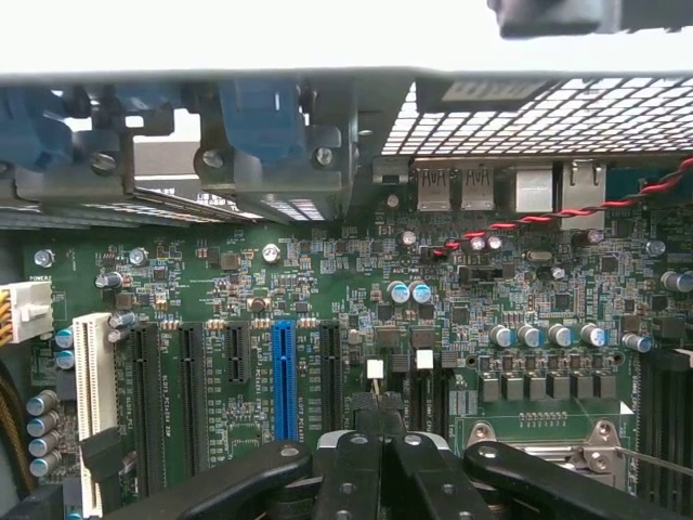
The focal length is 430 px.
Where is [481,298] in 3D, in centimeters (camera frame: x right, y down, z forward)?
(6.1, 1.5, 19.0)

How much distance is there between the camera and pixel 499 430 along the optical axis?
193 mm

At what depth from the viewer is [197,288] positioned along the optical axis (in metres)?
0.189

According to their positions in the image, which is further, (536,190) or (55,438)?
(55,438)

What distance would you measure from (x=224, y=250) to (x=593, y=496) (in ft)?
0.514

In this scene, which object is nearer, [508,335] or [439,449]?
[439,449]

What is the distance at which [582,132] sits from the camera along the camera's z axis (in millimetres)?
123

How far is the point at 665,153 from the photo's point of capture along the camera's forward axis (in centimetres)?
15.3

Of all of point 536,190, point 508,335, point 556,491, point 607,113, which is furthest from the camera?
point 508,335

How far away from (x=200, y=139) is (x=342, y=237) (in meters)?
0.114

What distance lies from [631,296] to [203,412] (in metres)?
0.199

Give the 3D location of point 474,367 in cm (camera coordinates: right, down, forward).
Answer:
(5.8, 4.6, 19.2)

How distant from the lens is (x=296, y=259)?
18.9cm

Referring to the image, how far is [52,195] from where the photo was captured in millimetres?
80

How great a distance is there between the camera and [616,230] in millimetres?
189

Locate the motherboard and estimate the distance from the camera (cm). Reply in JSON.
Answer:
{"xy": [326, 282], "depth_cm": 19.0}

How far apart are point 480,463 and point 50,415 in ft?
0.625

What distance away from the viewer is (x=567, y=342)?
0.184 meters
